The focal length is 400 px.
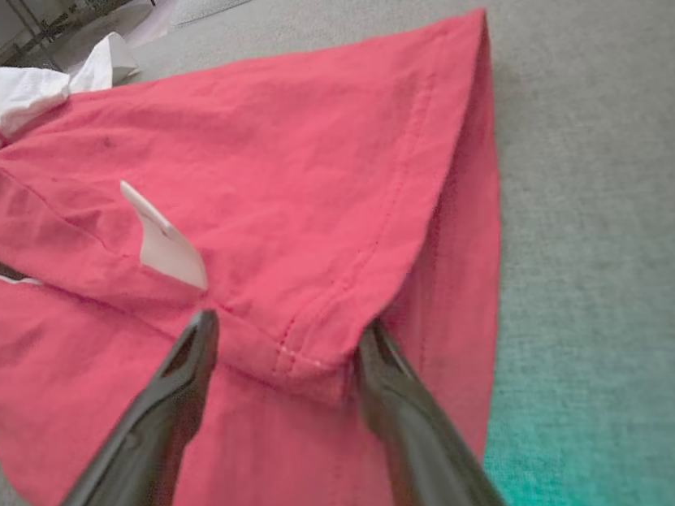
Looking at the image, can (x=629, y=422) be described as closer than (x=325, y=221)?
Yes

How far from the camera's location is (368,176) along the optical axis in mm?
135

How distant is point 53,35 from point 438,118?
3029 millimetres

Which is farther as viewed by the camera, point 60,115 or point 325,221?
point 60,115

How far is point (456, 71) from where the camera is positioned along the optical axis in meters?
0.14

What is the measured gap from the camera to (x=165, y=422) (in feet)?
0.22

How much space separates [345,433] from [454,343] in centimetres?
3.7

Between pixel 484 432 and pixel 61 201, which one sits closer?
pixel 484 432

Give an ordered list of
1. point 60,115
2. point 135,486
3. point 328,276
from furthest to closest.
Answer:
point 60,115 > point 328,276 > point 135,486

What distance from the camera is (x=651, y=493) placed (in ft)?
0.28

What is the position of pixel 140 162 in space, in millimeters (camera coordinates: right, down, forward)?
(-92, -43, 179)

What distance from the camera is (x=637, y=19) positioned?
167mm

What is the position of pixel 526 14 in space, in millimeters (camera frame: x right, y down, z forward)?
(79, -101, 188)

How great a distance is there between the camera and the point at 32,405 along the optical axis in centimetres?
11.3

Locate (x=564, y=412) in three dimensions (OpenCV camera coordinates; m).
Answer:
(0.051, 0.036, 0.096)

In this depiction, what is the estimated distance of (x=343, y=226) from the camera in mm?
126

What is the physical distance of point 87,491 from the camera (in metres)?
0.05

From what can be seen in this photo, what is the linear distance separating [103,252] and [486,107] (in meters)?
0.14

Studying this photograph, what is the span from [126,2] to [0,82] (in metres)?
2.70

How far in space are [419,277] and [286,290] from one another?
0.04 metres

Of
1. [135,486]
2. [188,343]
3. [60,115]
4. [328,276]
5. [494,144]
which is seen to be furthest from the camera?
[60,115]

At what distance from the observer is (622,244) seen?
115mm

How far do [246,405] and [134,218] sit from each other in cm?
8.7
